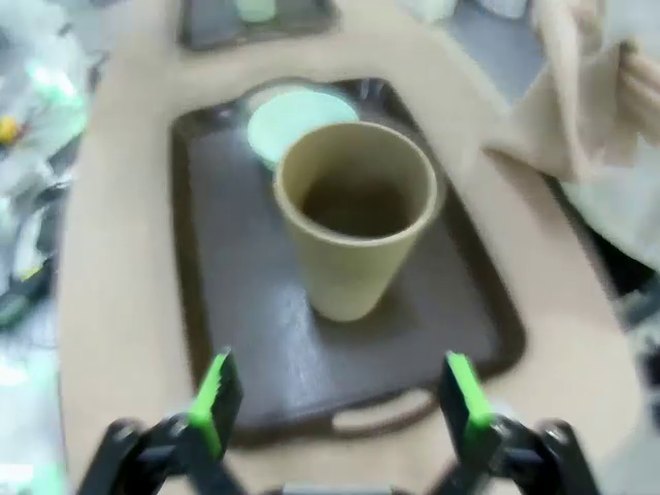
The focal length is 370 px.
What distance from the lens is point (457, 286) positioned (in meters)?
0.34

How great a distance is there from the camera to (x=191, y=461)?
0.08 metres

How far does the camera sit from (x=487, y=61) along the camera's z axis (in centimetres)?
205.5

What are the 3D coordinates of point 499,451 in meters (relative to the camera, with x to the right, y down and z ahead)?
(0.043, 0.050, 0.081)

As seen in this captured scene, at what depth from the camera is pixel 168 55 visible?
53.6cm

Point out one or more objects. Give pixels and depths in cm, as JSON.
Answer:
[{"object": "brown tumbler", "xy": [356, 227], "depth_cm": 29.7}]

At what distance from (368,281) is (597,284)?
30.5 cm

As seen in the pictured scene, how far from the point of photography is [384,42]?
54.6cm

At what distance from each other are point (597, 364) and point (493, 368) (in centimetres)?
13.1

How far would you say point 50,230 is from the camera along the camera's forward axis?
1.694ft

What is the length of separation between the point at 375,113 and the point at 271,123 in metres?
0.15

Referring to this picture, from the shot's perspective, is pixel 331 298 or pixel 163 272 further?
pixel 163 272

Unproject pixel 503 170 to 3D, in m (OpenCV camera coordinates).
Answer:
(0.210, -0.109, 0.419)

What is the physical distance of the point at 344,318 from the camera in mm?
313

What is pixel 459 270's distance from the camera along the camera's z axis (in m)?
0.35

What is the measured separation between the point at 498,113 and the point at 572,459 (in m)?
0.51

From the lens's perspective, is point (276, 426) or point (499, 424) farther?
point (276, 426)

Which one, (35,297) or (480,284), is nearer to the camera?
(480,284)
